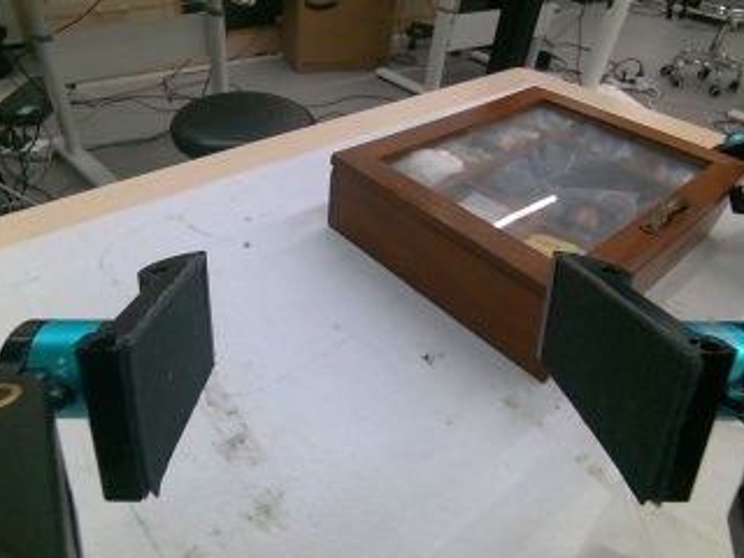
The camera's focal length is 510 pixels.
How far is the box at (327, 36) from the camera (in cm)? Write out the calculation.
Real span ≈ 56.5 cm
Endpoints: (282, 36), (391, 36)
Span in the image = 391 - 282 = 109 px
Depth = focal length * real span / span in the image = 510 * 56.5 / 109 = 264.4 cm
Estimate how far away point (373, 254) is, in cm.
36.1
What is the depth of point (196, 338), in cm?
9.6
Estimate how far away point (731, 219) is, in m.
0.44
